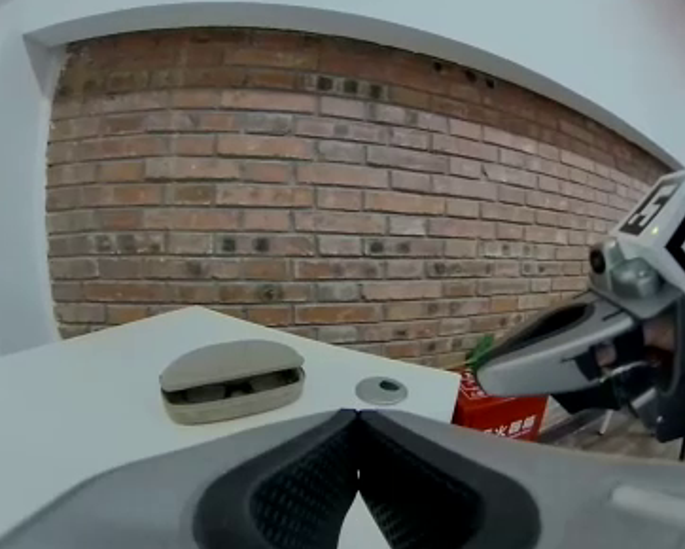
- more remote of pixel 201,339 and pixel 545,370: Pixel 201,339.
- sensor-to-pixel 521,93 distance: 77 cm.
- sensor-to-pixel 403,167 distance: 73 cm.
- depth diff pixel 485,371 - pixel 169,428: -10 cm.
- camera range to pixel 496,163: 79 cm.
